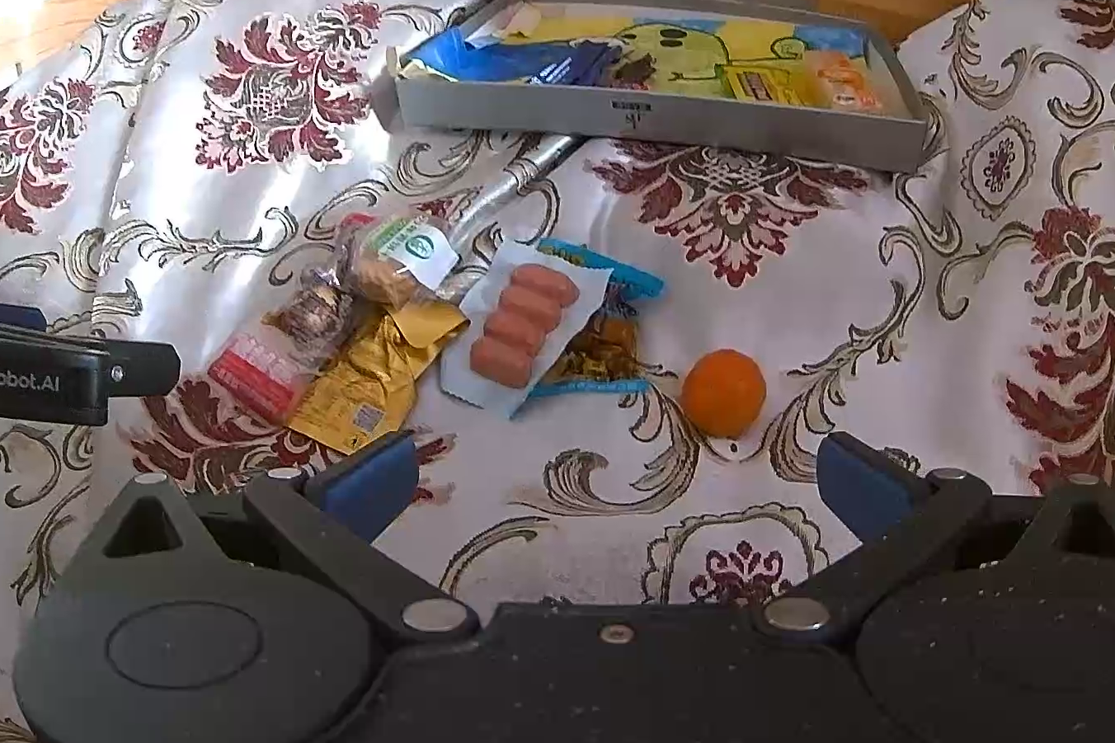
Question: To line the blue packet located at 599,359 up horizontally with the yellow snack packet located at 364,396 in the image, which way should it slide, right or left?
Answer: left

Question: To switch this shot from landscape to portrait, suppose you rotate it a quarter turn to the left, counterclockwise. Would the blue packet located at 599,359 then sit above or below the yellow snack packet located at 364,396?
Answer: above

